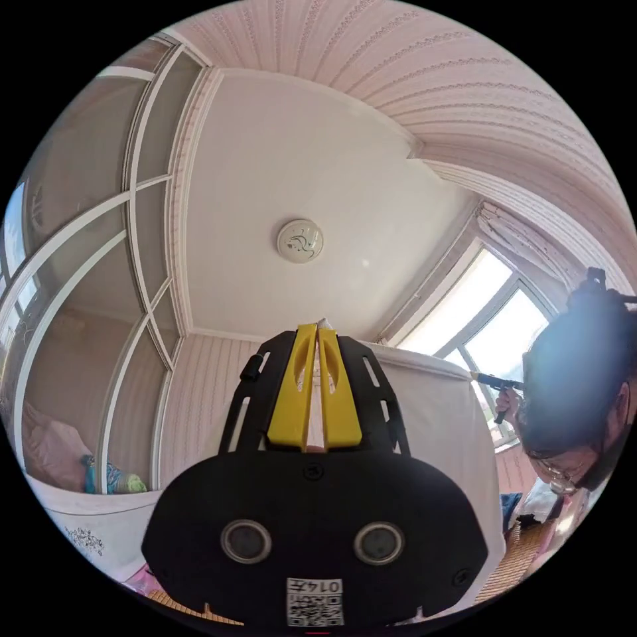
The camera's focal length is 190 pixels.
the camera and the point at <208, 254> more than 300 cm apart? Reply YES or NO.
NO.
